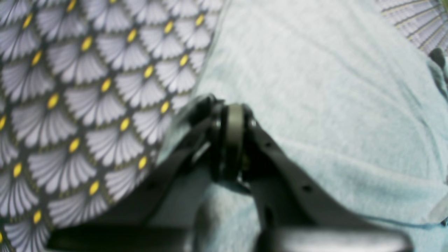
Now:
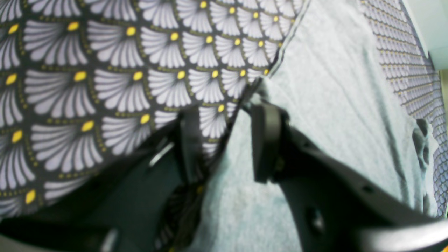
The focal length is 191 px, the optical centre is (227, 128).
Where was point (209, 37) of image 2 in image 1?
[130, 38]
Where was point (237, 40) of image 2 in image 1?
[167, 26]
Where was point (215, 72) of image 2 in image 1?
[149, 70]
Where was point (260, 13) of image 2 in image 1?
out of view
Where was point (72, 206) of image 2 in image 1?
on the gripper
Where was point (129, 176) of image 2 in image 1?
on the gripper
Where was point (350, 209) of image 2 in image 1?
on the gripper
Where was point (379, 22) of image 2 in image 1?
out of view
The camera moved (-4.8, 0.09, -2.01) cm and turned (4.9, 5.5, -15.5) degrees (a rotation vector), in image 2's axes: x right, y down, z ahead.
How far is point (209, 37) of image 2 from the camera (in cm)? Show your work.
In image 1: (130, 38)
Lens distortion: small
With the camera's turn undone = (130, 38) rotated by (-4.9, -5.5, 15.5) degrees = (137, 29)
Shift in x = 137 - 209 = -72 px
Pixels from centre = 137 - 227 = -90 px
Depth = (focal length * move right - pixels from centre * move ahead) / shift = (191 * (-4.8) - (-90) * (-2.01)) / (-72) = (-916.8 - 180.9) / (-72) = -1097.7 / (-72) = 15.2 cm
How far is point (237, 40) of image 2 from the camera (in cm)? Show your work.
In image 1: (167, 26)
Lens distortion: small
With the camera's turn undone = (167, 26) rotated by (-4.9, -5.5, 15.5) degrees = (177, 29)
Shift in x = 177 - 237 = -60 px
Pixels from centre = 177 - 227 = -50 px
Depth = (focal length * move right - pixels from centre * move ahead) / shift = (191 * (-4.8) - (-50) * (-2.01)) / (-60) = (-916.8 - 100.5) / (-60) = -1017.3 / (-60) = 17.0 cm
